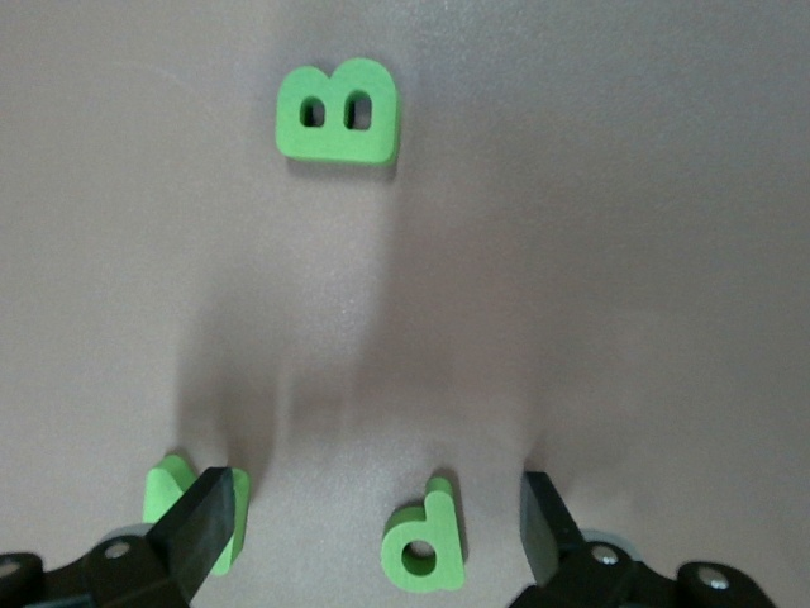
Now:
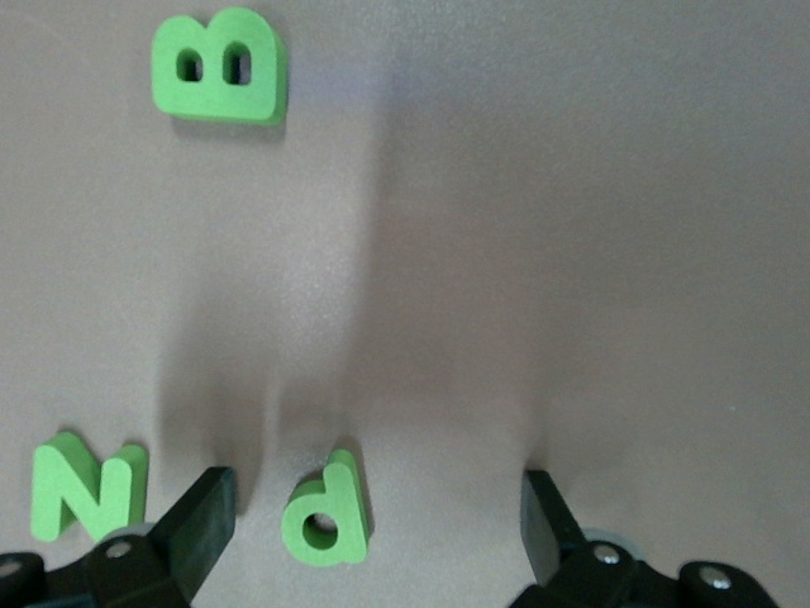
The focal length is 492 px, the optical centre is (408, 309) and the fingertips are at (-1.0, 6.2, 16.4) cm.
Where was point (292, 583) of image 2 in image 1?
out of view
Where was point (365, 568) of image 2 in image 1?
[458, 594]
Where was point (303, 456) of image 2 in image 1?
[399, 483]
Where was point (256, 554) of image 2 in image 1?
[354, 580]
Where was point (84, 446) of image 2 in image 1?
[190, 469]
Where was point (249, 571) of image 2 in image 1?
[345, 597]
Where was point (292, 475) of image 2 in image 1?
[388, 502]
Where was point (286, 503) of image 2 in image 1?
[385, 530]
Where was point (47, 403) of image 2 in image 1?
[156, 428]
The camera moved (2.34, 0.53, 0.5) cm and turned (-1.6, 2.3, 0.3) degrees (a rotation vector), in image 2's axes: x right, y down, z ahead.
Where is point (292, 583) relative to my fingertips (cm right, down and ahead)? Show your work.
Same point in image 1: out of view, so can't triangulate
Estimated depth ~ 15.3 cm
Right of the camera = (x - centre x) * depth / focal length = (292 - 408) * 15.3 / 492 = -3.6 cm
Down from the camera = (y - centre y) * depth / focal length = (583 - 309) * 15.3 / 492 = 8.5 cm
Offset = (right, down, depth) - fingertips = (-3.6, 8.5, 15.3) - (-1.0, 6.2, 16.4) = (-2.6, 2.3, -1.1) cm
Would closing now pinch that exact spot? no
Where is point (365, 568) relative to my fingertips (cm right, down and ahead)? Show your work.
Same point in image 1: (458, 594)
Lens distortion: small
Without the rotation = (458, 594) rotated by (1.6, -2.3, -0.3) degrees = (439, 575)
Parallax in x = 439 - 365 = 74 px
Pixels from centre = 439 - 408 = 31 px
Depth = (focal length * move right - pixels from centre * move ahead) / parallax = (492 * 2.34 - 31 * 0.5) / 74 = (1151.28 - 15.5) / 74 = 1135.78 / 74 = 15.3 cm
Right of the camera = (x - centre x) * depth / focal length = (365 - 408) * 15.3 / 492 = -1.3 cm
Down from the camera = (y - centre y) * depth / focal length = (568 - 309) * 15.3 / 492 = 8.1 cm
Offset = (right, down, depth) - fingertips = (-1.3, 8.1, 15.3) - (-1.0, 6.2, 16.4) = (-0.3, 1.9, -1.1) cm
Would closing now pinch that exact spot? maybe
